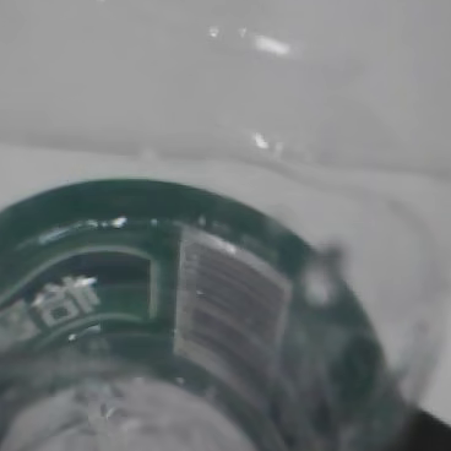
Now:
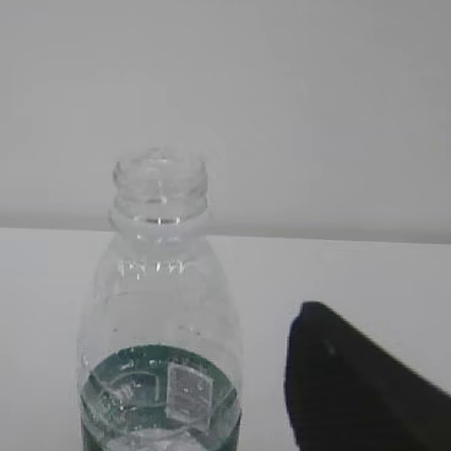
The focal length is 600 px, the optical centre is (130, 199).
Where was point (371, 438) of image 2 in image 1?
on the gripper
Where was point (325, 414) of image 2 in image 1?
on the gripper
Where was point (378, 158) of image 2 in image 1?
[391, 69]
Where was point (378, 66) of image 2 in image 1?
out of view
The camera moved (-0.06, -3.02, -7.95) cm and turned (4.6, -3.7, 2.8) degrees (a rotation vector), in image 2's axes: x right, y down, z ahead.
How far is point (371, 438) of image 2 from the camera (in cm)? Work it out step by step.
Same point in image 1: it moves with the camera, so can't triangulate
Depth ≈ 8.2 cm
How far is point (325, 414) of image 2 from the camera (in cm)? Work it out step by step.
Same point in image 1: it moves with the camera, so can't triangulate
Depth ≈ 9.7 cm
